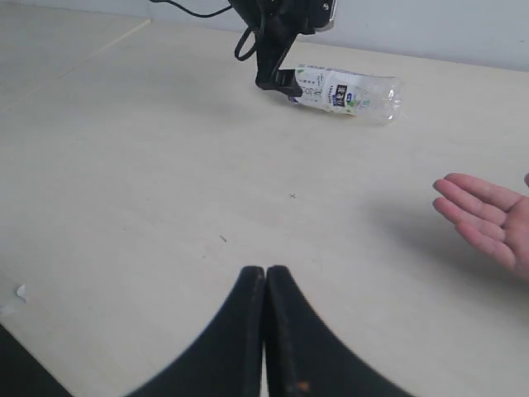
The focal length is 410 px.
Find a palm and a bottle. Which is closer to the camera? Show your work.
Palm: at (489, 214), depth ≈ 36.1 cm
Bottle: at (366, 97), depth ≈ 57.5 cm
Compare the depths: 36.1 < 57.5
Closer to the camera: palm
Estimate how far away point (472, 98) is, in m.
0.596
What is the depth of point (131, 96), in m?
0.788
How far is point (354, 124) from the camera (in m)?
0.606
